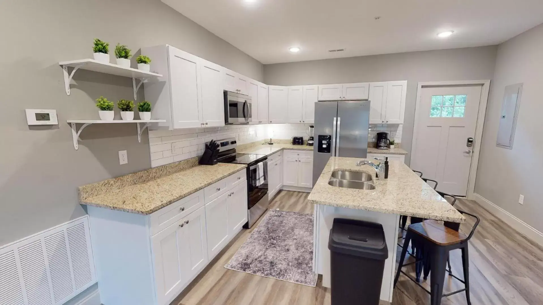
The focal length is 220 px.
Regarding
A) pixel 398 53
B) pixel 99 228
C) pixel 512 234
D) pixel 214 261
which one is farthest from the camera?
pixel 398 53

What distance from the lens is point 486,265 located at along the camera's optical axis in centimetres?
227

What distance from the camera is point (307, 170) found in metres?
4.36

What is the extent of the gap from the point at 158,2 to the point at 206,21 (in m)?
0.62

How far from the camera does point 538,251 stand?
251cm

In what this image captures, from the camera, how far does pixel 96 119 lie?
1746 mm

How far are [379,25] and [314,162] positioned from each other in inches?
93.0

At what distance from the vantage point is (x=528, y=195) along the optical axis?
2855 millimetres

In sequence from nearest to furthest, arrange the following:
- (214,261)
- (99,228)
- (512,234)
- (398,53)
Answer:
(99,228) → (214,261) → (512,234) → (398,53)

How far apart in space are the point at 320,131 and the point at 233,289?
2.95 m

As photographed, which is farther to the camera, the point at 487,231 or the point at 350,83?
the point at 350,83

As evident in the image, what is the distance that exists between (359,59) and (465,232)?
335 centimetres

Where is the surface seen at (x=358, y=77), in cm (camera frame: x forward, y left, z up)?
(437, -175, 150)

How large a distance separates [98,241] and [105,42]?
159 cm

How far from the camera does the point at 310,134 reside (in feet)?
15.8

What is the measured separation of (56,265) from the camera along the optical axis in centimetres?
150

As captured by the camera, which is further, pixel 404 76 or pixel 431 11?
pixel 404 76

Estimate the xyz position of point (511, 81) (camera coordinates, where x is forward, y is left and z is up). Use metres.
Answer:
(3.29, -3.61, 1.07)

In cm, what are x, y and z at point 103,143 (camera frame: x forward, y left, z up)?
(179, 137, 7)

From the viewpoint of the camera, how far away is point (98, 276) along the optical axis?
5.73 ft

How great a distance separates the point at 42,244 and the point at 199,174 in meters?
1.22

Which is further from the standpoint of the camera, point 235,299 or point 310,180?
point 310,180

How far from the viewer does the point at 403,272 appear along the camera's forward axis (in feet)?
6.28
